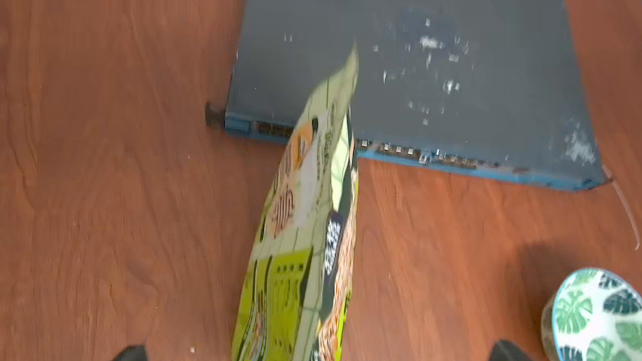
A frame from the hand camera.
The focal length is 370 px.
Input: From the fingertips, how far forward (along the gripper axis) is the small round white breakfast bowl at (601, 333)?
Output: 20.6cm or so.
Input: Side of the small round white breakfast bowl at (601, 333) with respect to the end effector: left or right?
Output: Pretty sure it's right.
